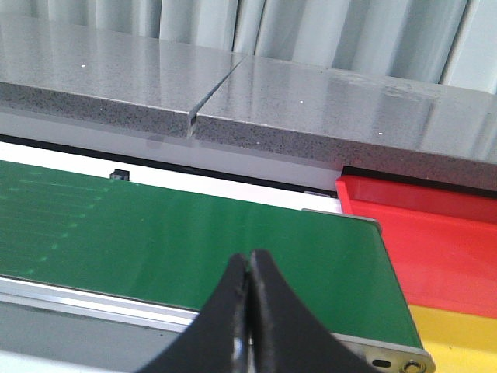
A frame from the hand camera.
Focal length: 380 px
Which way and how far, on each of its three axes, should the hand travel to reach the yellow tray at pixel (460, 341)?
=> Right 17.8 cm, down 17.2 cm, forward 15.4 cm
Camera view: the grey speckled stone ledge at pixel (285, 120) left or right of the gripper?
=> Right
Tell me how far the end effector's fingertips are from the shallow red plastic tray at pixel (439, 233).
=> 45.0 cm
